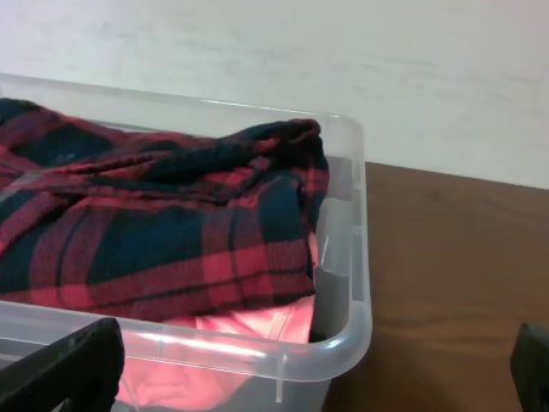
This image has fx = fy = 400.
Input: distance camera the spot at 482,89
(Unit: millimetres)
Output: 518 millimetres
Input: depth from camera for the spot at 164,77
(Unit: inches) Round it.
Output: 25 inches
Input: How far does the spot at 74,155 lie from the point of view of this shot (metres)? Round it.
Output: 0.27 metres
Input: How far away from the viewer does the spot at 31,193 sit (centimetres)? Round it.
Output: 22 centimetres
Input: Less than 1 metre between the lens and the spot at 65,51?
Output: yep
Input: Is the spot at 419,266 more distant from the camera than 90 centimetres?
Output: nope
